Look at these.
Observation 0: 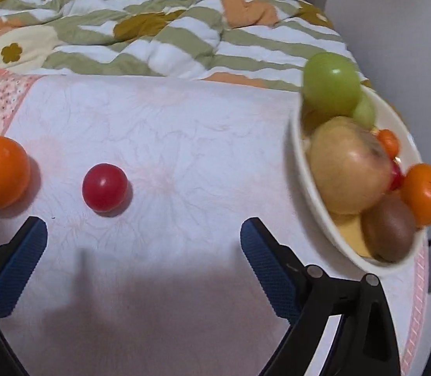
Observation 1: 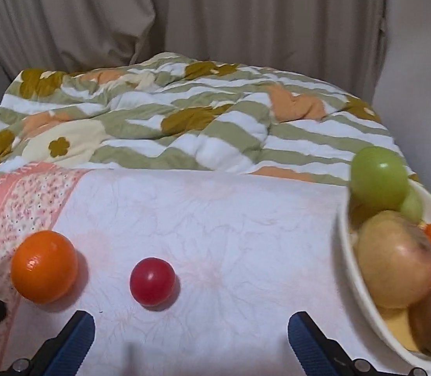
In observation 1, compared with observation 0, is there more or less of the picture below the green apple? less
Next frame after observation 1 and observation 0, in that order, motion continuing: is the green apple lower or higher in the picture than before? higher
